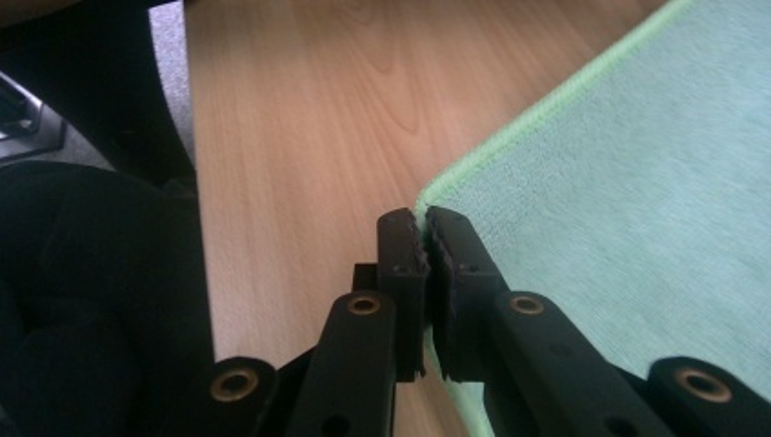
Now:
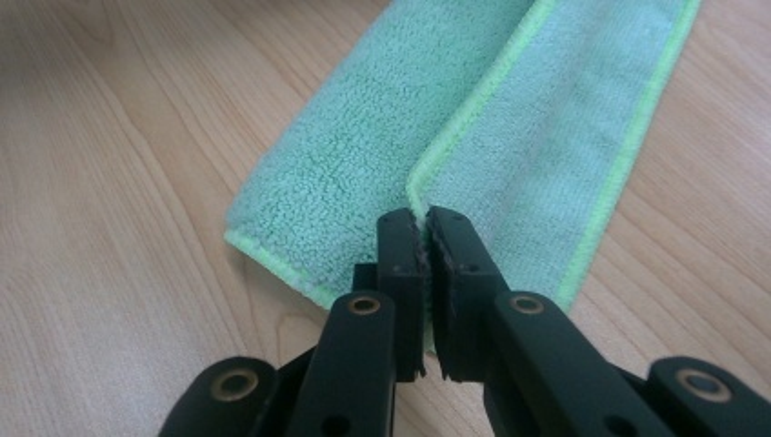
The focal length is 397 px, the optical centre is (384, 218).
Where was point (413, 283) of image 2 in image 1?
on the gripper
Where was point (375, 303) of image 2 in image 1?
on the gripper
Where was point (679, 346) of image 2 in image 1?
out of view
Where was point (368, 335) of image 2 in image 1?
on the gripper
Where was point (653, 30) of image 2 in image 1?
out of view
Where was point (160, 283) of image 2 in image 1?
out of view
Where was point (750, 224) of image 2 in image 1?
out of view
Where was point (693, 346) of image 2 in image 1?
out of view
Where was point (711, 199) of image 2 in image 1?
out of view
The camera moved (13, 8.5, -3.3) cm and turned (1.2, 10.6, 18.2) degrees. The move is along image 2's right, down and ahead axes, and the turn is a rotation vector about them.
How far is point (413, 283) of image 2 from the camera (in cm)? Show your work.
In image 1: it moves with the camera, so can't triangulate
Estimated depth ≈ 7.6 cm
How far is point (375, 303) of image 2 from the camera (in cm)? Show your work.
In image 1: it moves with the camera, so can't triangulate
Estimated depth ≈ 7.2 cm
